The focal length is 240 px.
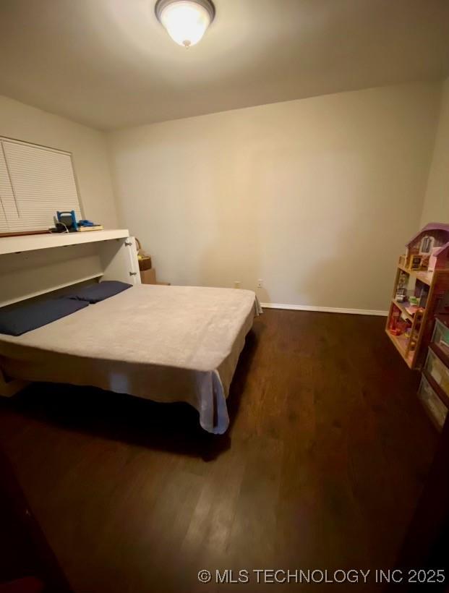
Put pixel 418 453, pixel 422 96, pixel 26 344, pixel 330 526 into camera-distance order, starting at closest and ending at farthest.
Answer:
pixel 330 526
pixel 418 453
pixel 26 344
pixel 422 96

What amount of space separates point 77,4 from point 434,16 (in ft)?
7.21

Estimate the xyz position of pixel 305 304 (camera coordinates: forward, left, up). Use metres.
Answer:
(3.39, -1.15, -0.11)

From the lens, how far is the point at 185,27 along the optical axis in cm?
146

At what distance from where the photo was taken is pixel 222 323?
189cm

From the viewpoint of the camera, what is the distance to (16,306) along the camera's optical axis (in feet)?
7.45

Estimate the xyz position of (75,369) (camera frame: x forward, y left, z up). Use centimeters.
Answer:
(158, 99, -48)

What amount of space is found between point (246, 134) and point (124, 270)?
2334 millimetres

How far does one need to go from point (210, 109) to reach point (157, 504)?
3733mm

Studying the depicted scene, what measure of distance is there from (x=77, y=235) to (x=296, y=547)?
2.81 m

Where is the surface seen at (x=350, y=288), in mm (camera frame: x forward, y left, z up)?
(3158, -1669, 101)

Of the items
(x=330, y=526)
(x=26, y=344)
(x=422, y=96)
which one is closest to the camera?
(x=330, y=526)

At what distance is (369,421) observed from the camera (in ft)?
5.20

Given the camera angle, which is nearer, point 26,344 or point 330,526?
point 330,526

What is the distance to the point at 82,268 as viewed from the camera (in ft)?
9.75

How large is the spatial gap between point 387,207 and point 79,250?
373 cm

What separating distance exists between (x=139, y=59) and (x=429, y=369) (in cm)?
322

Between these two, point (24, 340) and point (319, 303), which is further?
point (319, 303)

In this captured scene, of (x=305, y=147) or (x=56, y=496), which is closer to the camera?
(x=56, y=496)

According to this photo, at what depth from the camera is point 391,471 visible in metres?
1.29

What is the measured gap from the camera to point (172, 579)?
37.0 inches

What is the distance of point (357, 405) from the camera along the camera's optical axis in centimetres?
172

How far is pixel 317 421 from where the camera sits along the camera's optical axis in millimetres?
1603
